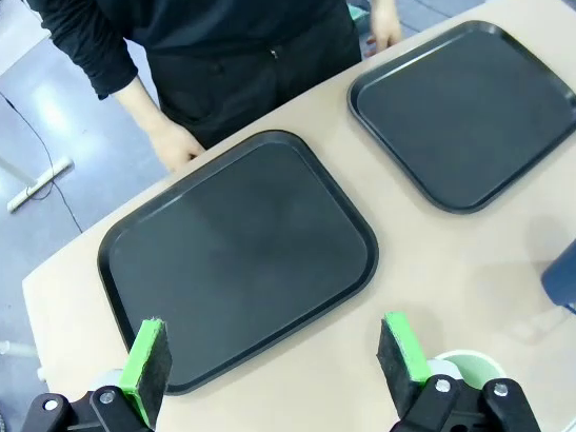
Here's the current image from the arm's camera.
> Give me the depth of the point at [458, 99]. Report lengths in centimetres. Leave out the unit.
52.0
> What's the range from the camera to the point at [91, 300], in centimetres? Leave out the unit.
50.6
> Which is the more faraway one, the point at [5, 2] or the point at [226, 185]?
point at [5, 2]
